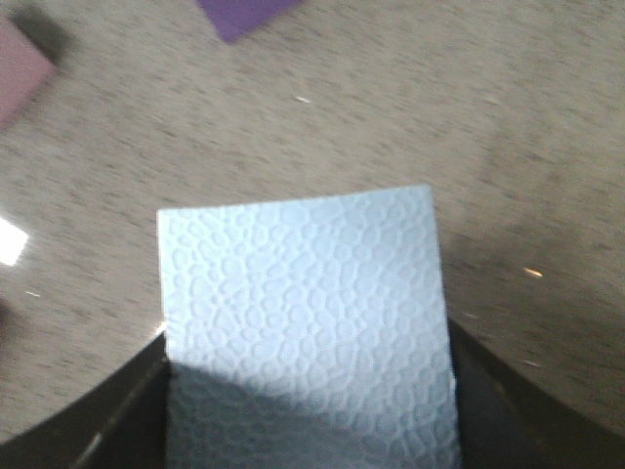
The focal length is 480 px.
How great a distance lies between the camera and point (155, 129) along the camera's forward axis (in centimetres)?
29.1

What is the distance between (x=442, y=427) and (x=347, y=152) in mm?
189

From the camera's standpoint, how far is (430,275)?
9.2 cm

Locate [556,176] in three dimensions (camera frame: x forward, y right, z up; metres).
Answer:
(0.239, 0.122, 0.023)

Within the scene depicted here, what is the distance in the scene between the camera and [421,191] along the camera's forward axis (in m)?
0.093

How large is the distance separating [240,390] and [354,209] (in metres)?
0.040

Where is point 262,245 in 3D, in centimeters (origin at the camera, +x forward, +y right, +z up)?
(9.2, -0.9, -0.4)

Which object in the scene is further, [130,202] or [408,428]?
[130,202]

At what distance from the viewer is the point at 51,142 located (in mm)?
303

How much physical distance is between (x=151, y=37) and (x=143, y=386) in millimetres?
275

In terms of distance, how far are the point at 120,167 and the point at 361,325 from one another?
240 millimetres

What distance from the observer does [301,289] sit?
92mm

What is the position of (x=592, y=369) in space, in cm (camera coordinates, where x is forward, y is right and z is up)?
(21.8, 12.7, -6.6)

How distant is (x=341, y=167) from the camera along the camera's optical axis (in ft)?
0.862

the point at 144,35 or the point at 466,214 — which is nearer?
the point at 466,214

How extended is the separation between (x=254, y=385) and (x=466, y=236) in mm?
177

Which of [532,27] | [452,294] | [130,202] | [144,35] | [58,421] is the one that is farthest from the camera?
[144,35]

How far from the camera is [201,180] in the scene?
278 millimetres

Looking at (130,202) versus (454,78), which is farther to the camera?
(130,202)

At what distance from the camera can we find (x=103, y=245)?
282 mm

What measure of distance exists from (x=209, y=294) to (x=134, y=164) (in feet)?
0.724

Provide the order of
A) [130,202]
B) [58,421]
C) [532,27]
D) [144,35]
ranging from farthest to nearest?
[144,35] → [130,202] → [532,27] → [58,421]

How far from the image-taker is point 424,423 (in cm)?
9.1
